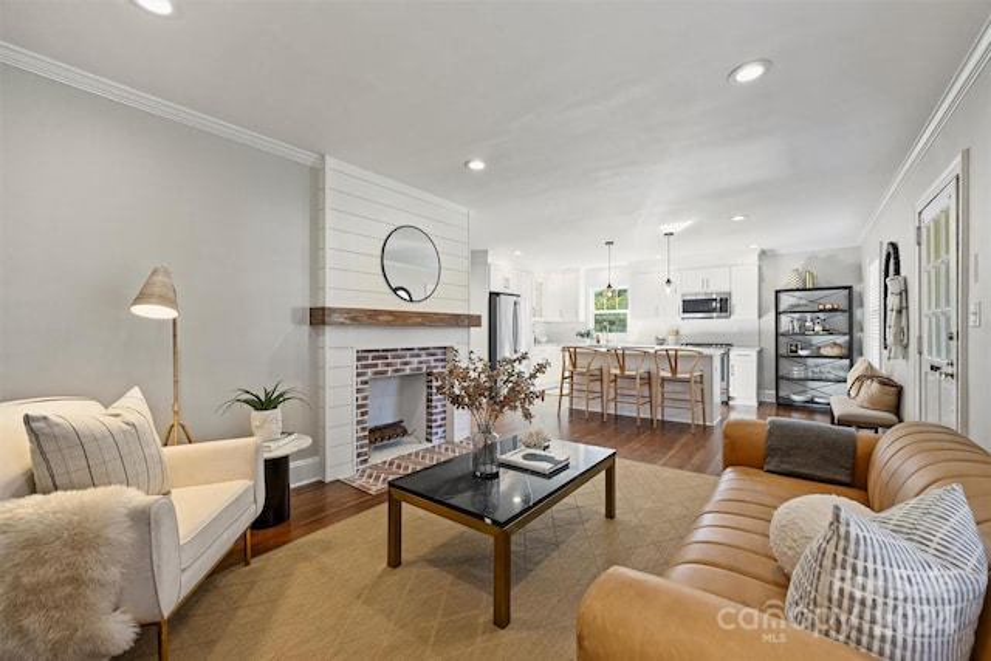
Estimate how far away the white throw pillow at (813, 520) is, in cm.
128.5
